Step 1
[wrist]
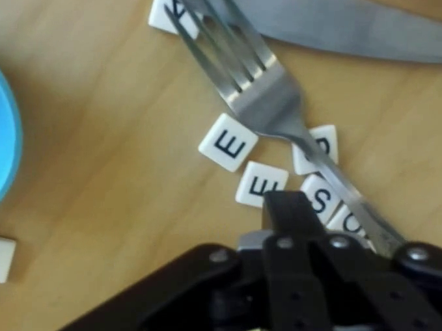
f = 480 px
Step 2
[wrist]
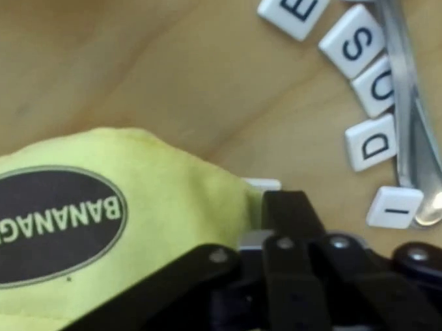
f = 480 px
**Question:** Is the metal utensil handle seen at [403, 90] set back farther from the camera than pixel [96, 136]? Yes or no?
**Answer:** yes

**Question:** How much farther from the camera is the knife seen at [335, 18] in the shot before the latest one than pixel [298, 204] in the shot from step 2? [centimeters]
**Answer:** 3.1

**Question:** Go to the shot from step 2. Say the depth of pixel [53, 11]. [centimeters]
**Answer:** 13.1

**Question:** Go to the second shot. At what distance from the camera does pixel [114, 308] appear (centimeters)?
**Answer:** 10.0

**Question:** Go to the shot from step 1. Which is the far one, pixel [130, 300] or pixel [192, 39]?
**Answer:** pixel [192, 39]

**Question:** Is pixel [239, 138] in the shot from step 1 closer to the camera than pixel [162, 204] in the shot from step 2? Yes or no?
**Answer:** no

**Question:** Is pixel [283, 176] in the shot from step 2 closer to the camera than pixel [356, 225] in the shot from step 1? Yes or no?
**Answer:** yes

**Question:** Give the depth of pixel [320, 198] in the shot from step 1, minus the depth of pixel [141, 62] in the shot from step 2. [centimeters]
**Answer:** 6.3

